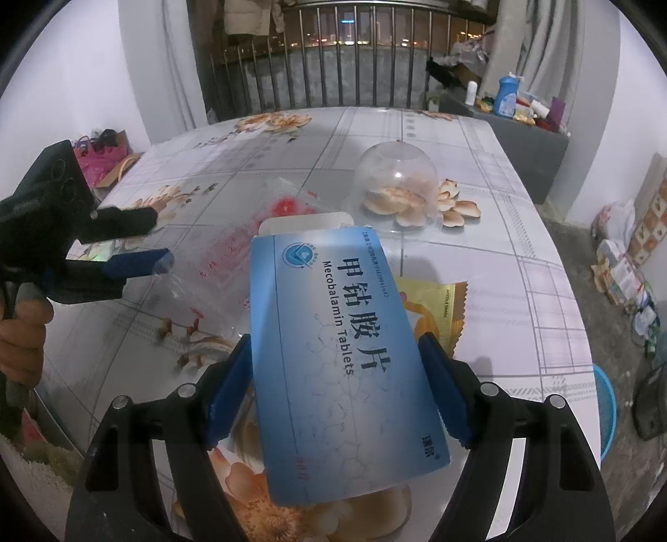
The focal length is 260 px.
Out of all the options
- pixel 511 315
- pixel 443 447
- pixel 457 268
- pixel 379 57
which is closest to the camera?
pixel 443 447

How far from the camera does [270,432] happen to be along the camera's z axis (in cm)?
7.8

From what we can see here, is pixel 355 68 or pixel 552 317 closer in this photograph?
pixel 552 317

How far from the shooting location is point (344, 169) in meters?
0.265

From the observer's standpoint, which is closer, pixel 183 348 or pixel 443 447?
pixel 443 447

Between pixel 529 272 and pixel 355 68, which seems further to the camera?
pixel 355 68

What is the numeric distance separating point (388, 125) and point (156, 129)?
48.63 inches

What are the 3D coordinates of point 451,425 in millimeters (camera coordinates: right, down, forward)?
(39, 54, 73)

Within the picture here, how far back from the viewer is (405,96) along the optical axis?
1.816 m

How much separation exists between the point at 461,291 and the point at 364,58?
2.329m

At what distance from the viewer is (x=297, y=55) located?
1.592 metres

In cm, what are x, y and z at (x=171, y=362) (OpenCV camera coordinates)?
(-11.1, 5.8, 13.5)

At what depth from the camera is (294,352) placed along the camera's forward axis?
103 mm

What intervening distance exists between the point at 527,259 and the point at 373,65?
2293 mm

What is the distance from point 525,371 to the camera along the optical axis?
12.1 cm

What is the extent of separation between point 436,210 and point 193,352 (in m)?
0.222

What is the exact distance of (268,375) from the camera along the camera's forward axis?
0.094 m

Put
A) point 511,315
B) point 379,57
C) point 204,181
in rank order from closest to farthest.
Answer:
point 511,315 → point 204,181 → point 379,57

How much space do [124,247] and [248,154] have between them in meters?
0.207

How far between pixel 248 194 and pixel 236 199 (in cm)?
1.3

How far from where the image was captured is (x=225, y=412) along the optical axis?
7.2cm

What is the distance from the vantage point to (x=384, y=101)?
6.205 ft

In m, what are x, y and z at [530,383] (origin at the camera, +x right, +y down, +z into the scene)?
(0.117, 0.067, 0.115)
